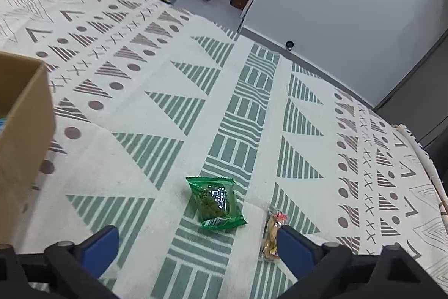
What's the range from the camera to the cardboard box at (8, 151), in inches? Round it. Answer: 6
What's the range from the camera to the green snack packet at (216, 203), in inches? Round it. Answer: 10
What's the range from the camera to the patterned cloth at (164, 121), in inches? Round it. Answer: 13
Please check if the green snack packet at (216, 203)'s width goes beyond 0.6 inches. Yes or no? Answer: Yes.
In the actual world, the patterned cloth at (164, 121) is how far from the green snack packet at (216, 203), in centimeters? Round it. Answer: 12
